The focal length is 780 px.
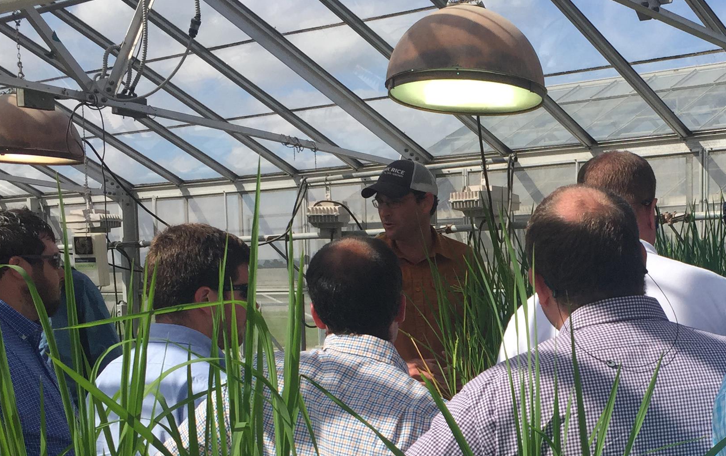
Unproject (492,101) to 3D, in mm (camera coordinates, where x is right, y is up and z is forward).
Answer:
(390, 382, 2365)

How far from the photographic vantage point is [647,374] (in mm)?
1089

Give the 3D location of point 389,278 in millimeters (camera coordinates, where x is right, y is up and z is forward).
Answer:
(51, -97, 1508)

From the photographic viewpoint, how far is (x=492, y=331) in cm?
182

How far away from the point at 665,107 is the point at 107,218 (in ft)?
20.4

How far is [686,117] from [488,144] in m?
2.14

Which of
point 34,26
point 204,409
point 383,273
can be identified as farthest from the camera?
point 34,26

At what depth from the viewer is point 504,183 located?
29.5 ft

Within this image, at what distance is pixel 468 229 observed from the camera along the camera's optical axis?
710cm

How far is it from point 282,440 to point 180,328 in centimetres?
117

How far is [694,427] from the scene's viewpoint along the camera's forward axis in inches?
41.7

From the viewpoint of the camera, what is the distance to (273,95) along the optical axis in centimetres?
886

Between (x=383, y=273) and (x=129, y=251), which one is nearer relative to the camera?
(x=383, y=273)

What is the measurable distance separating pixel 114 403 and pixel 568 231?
35.0 inches

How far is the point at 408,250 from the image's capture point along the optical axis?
11.1ft

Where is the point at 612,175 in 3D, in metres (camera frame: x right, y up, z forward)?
(0.70, 0.15, 2.19)

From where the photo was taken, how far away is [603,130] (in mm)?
8203

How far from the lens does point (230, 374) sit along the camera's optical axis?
23.7 inches

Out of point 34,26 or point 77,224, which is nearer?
point 34,26

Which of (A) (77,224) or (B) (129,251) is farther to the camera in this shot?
(B) (129,251)

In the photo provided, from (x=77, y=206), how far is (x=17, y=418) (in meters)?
12.6

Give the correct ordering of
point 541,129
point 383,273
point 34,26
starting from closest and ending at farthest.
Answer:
point 383,273, point 34,26, point 541,129

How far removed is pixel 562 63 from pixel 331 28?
2234 mm
